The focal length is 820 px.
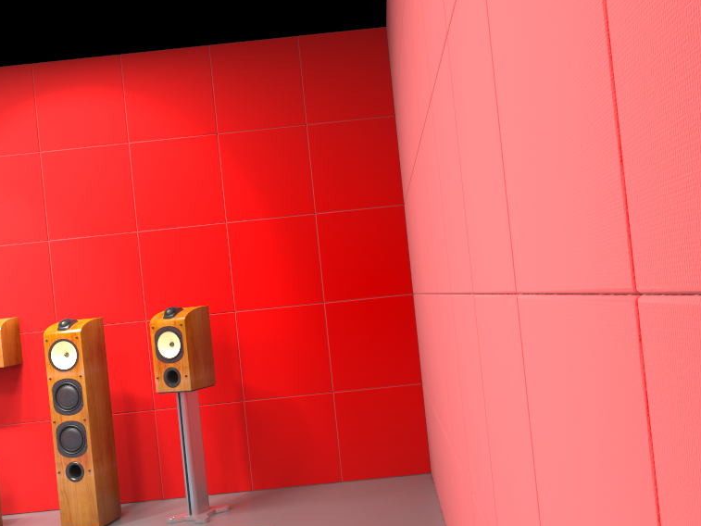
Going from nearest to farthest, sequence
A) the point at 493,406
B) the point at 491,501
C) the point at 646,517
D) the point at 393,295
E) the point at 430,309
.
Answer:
the point at 646,517 < the point at 493,406 < the point at 491,501 < the point at 430,309 < the point at 393,295

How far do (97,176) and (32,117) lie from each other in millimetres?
495

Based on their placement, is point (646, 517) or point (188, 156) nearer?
point (646, 517)

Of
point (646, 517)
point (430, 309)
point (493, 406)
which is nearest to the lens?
point (646, 517)

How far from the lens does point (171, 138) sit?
15.2 ft

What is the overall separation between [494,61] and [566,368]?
0.44 meters

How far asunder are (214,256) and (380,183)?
1008 millimetres

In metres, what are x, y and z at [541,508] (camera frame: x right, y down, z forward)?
(0.24, 0.31, 1.03)

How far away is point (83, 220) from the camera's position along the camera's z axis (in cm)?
464

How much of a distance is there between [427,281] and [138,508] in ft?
7.63

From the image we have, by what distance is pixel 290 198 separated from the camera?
460 cm

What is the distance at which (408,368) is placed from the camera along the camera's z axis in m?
4.54

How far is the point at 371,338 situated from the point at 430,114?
99.2 inches

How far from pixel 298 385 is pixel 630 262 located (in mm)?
4080

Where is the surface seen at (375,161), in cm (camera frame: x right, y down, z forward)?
(14, -56, 459)

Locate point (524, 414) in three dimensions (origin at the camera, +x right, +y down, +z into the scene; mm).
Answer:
(233, 203, 1089)

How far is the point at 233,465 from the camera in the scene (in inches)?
179

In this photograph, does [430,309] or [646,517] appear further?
[430,309]

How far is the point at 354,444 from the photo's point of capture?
14.9 ft

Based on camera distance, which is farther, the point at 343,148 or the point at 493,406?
the point at 343,148

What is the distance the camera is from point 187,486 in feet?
13.3

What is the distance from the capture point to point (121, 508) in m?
4.45

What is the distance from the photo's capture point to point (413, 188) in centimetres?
340
